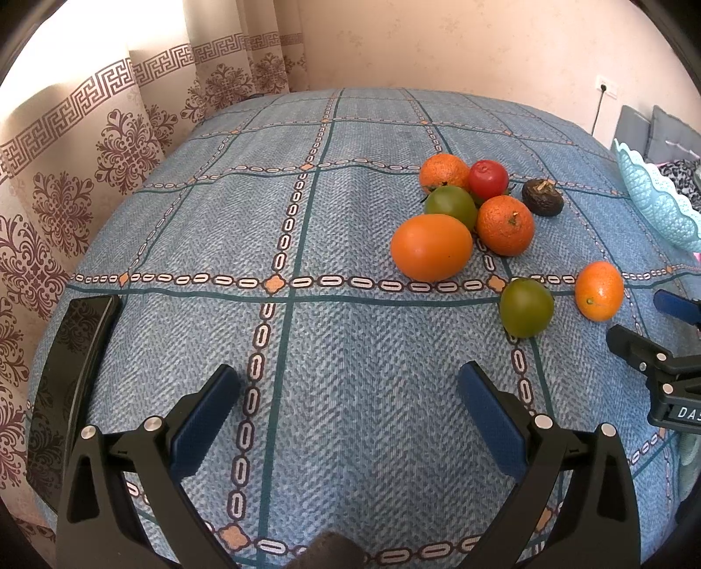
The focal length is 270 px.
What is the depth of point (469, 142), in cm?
25.6
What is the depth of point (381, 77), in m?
0.889
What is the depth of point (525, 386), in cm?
10.2
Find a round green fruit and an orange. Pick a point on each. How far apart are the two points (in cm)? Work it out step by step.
Round green fruit: pixel (526, 305), depth ≈ 10.4 cm
Orange: pixel (432, 245), depth ≈ 12.4 cm
Offset across the image ≈ 5.1 cm
Depth offset = 12.4 − 10.4 = 2.0 cm
Distance = √(offset across the image² + depth offset²) = √(5.1² + 2.0²) = 5.5 cm
